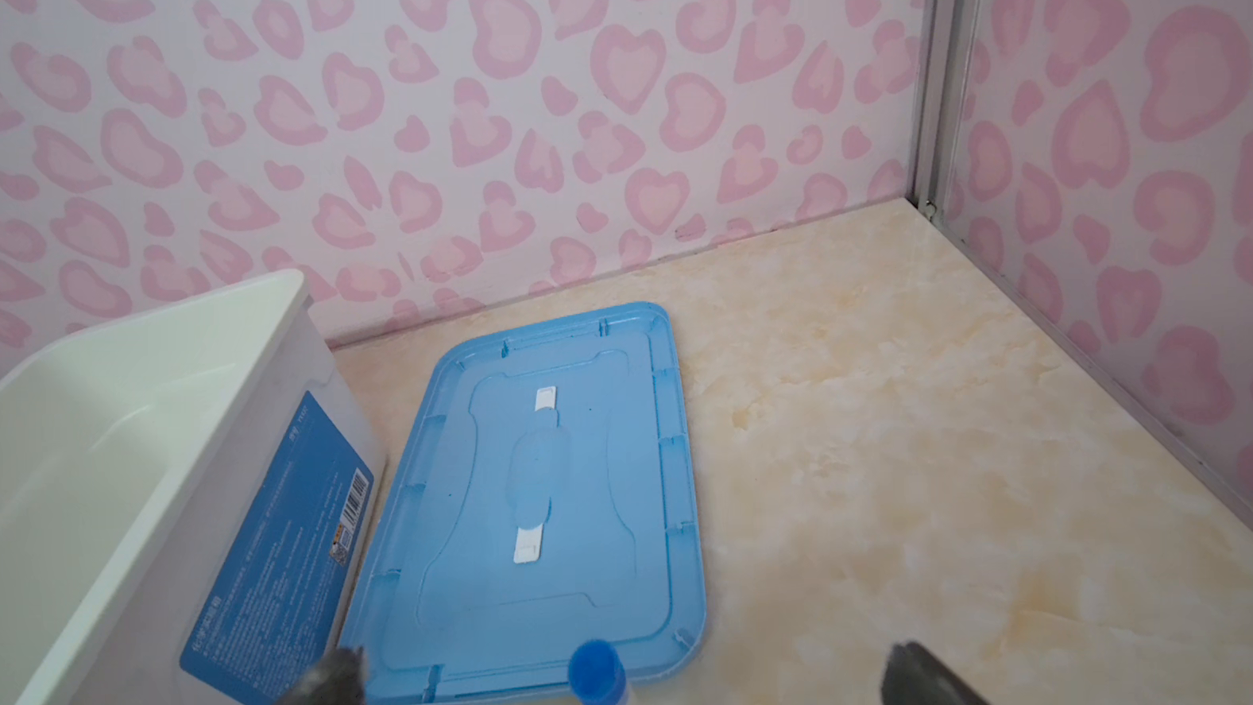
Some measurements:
what depth is the white bin near (51,533) at
a. 38.4 centimetres b. 81.7 centimetres c. 8.5 centimetres d. 18.1 centimetres
a. 38.4 centimetres
Can you estimate how wide the blue lid near (533,550) actually is?
a. 24.8 centimetres b. 42.8 centimetres
a. 24.8 centimetres
What's the camera's distance to the blue lid near (533,550)?
a. 37.8 centimetres b. 63.0 centimetres c. 22.7 centimetres
a. 37.8 centimetres
